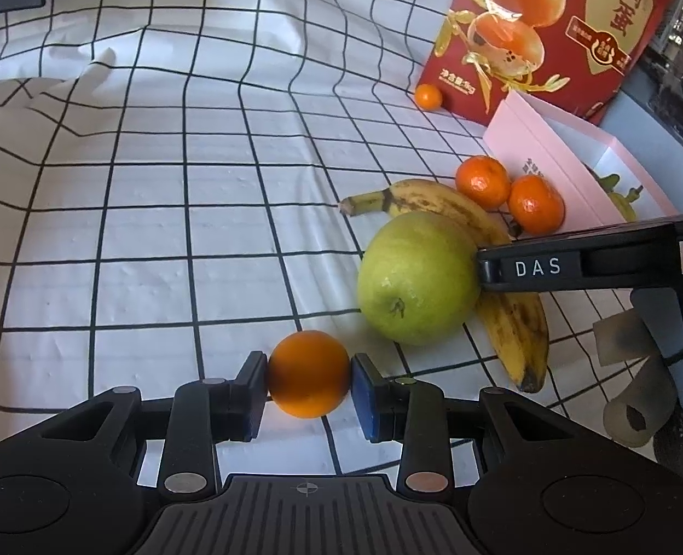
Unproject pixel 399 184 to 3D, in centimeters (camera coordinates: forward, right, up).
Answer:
(24.5, 3.6, 5.6)

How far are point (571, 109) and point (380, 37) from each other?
23.3 centimetres

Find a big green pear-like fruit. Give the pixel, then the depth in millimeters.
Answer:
[416, 282], 162 millimeters

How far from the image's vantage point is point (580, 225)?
27.7 cm

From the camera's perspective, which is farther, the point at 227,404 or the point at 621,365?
the point at 621,365

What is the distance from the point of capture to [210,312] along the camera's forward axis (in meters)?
0.178

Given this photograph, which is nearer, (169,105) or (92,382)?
(92,382)

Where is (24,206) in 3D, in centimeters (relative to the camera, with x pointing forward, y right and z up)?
(17.3, -17.3, 3.8)

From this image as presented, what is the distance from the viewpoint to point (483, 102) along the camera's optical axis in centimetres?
39.9

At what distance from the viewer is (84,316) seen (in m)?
0.153

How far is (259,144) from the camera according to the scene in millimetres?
270

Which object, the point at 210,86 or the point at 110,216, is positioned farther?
the point at 210,86

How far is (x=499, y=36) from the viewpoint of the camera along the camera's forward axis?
0.343 m

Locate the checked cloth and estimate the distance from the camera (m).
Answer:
[139, 232], 0.192 m

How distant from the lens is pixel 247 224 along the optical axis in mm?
219

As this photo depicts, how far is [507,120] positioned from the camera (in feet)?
1.172

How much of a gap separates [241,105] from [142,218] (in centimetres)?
15.0

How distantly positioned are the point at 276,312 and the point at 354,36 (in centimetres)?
30.1

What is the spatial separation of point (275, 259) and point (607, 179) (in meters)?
0.348
